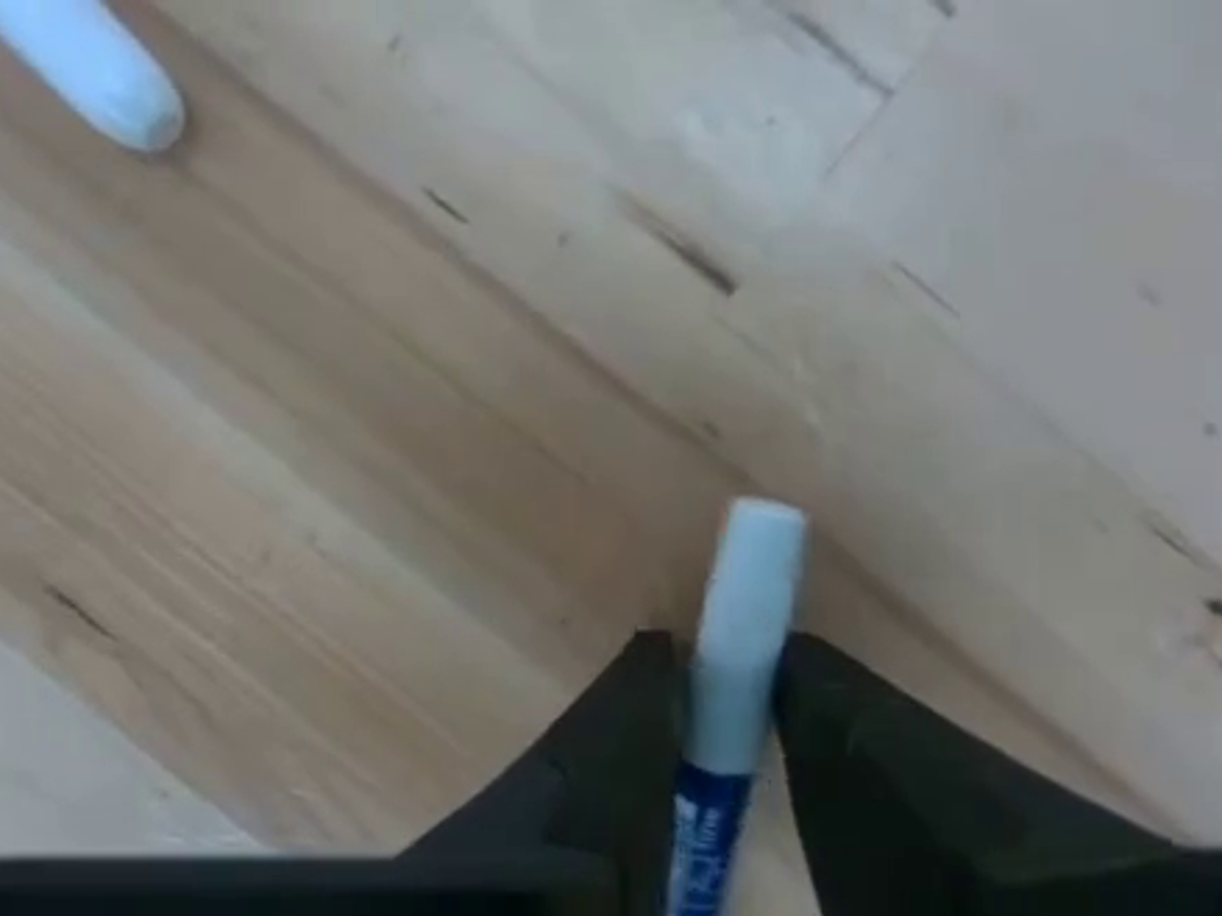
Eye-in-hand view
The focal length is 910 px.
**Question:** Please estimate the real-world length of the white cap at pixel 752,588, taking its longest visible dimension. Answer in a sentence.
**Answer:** The maximum extent of the white cap at pixel 752,588 is roughly 28 mm.

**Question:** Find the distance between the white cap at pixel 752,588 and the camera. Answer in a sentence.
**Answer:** The white cap at pixel 752,588 lies at roughly 90 mm from the camera.

